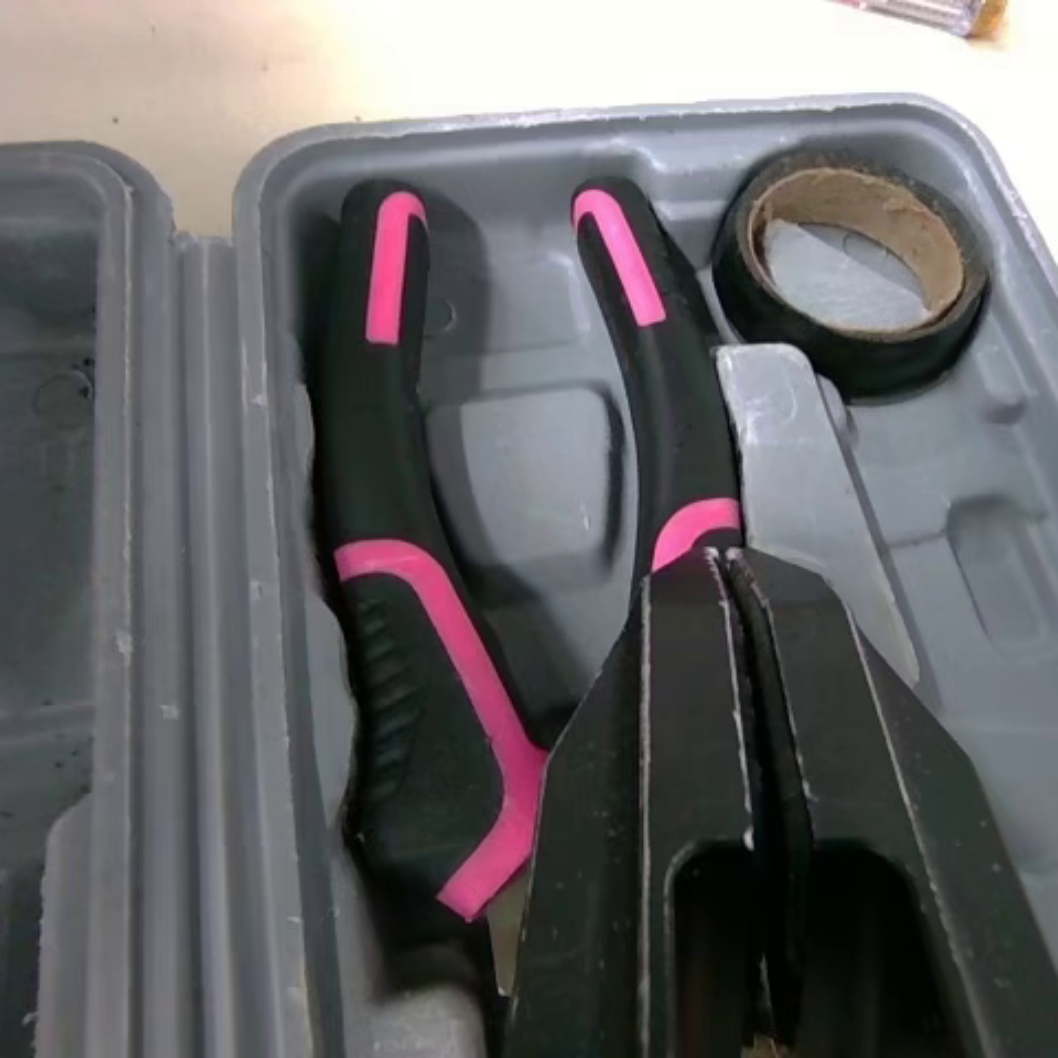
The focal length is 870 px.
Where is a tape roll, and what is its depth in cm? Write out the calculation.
Location: (851, 263)
Edges: (729, 207), (966, 334)
Size in the image = sqrt((966 - 729)^2 + (334 - 207)^2) = 269 px
True size: about 4.0 cm
Distance from the camera = focal length * true size / size in the image = 870 * 4.0 / 269 = 12.9 cm
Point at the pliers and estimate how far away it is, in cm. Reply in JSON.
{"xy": [408, 642], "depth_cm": 9.4}
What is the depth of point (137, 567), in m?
0.089
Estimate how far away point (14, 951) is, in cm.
8.7
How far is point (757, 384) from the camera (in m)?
0.119
